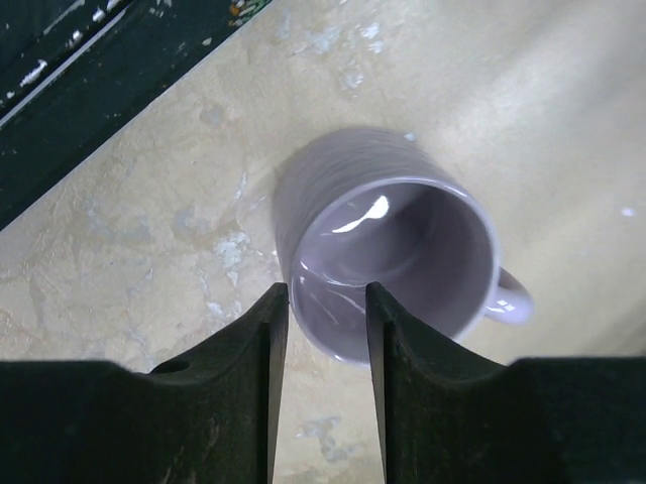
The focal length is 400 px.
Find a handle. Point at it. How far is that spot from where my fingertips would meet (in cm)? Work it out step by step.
Where the fingertips would meet: pixel (326, 289), depth: about 15.0 cm
Handle: pixel (510, 307), depth: about 18.6 cm
Ahead = object depth - fingertip depth = 18.6 - 15.0 = 3.6 cm
Right of the fingertips: about 8.6 cm
Down from the fingertips: about 1.2 cm
Distance = sqrt(ahead^2 + right^2 + down^2) = sqrt(3.6^2 + 8.6^2 + 1.2^2) = 9.4 cm
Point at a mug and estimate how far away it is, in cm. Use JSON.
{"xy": [366, 211], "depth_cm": 22.7}
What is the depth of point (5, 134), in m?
0.201
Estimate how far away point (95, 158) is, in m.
0.211
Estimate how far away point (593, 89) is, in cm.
22.7
